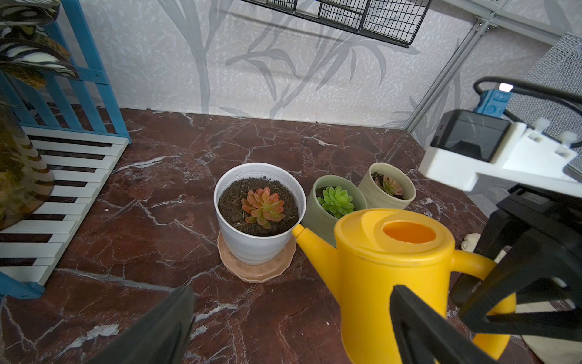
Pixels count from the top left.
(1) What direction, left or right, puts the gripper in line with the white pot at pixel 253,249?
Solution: left
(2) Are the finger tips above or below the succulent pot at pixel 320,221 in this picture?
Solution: below
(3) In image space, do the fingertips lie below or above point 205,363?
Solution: above
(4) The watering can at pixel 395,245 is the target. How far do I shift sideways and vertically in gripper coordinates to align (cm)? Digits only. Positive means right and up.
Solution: (+8.1, -2.4)
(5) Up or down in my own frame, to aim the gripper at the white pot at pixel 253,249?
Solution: down
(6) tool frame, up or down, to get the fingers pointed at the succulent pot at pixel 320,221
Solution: down
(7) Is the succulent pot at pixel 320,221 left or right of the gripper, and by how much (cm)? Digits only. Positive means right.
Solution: +5.3
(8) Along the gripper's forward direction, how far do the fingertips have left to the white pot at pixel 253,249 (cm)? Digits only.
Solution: 13.8
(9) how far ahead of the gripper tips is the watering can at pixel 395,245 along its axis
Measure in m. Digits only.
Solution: 0.056
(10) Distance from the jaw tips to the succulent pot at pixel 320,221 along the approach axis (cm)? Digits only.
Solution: 21.9
